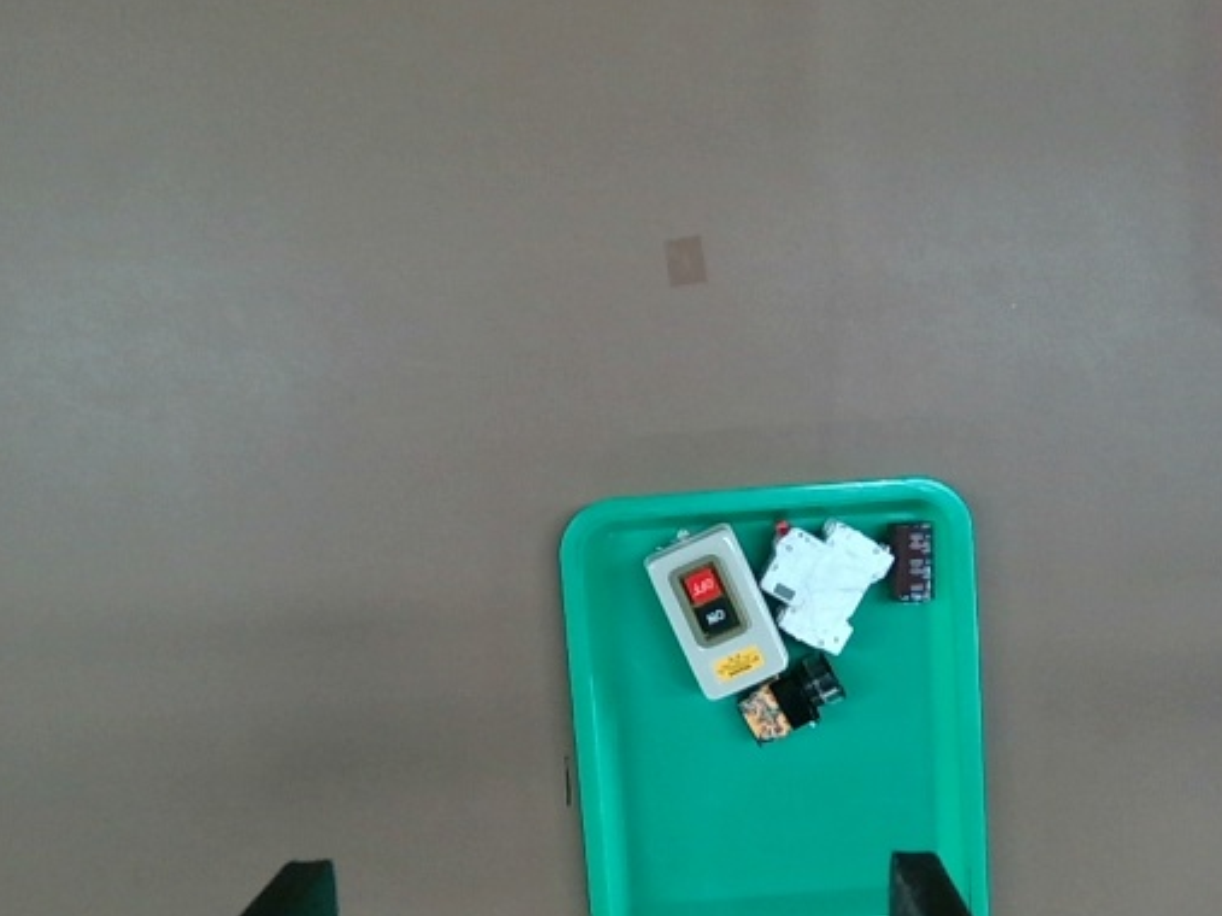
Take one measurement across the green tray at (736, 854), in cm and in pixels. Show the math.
True size ≈ 26.6 cm
Opposite edges: (576, 748), (980, 719)
Size in the image = √((980 − 576)² + (748 − 719)²) = 405 px
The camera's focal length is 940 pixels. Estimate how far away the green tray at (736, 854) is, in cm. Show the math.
Distance from the camera = focal length × true size ÷ size in the image = 940 × 26.6 ÷ 405 = 61.7 cm
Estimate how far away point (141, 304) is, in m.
0.604
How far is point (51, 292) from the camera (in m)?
0.602
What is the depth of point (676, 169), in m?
0.596
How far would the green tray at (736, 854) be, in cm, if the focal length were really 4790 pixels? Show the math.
Distance from the camera = focal length × true size ÷ size in the image = 4790 × 26.6 ÷ 405 = 314.6 cm
